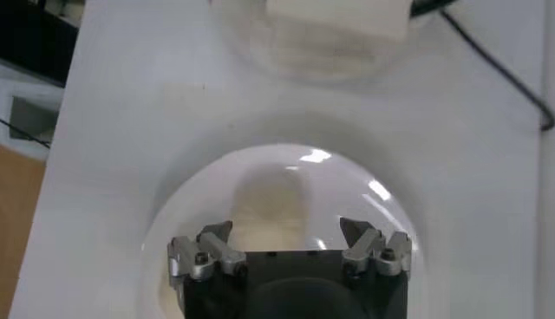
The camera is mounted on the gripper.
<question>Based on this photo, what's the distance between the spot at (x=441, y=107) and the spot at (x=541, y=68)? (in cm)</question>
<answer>15.4 centimeters</answer>
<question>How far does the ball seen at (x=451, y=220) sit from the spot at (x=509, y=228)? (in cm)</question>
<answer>not in view</answer>
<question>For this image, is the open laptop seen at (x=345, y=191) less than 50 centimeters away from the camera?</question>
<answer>not in view</answer>
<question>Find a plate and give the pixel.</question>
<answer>(x=356, y=187)</answer>
